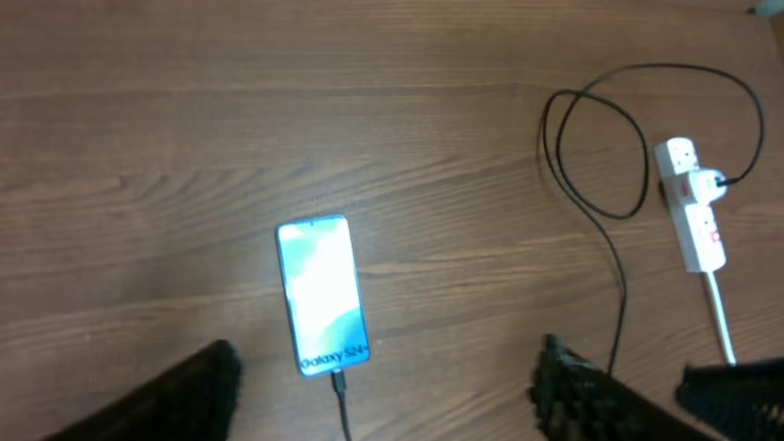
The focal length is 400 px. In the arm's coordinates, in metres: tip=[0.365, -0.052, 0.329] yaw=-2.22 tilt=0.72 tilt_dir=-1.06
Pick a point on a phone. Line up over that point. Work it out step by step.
Phone: at (314, 239)
Where the gripper would land: (281, 313)
Gap right in the image ≈ 0.029 m
Gap up in the image ≈ 0.077 m
Image right, in the arm's axes = (cos(yaw), sin(yaw)) = (cos(-2.22), sin(-2.22)) = (-0.605, -0.797)
Image up, in the arm's axes = (-sin(yaw), cos(yaw)) = (0.797, -0.605)
Move = gap right · image right + gap up · image up = 0.029 · (-0.605, -0.797) + 0.077 · (0.797, -0.605) = (0.044, -0.070) m
Target = tip + move = (0.365, -0.052) + (0.044, -0.070) = (0.409, -0.122) m
Distance to move = √(0.044² + (-0.070)²) = 0.083 m
Lined up already (within 0.02 m)? 0.083 ≥ 0.02, so no
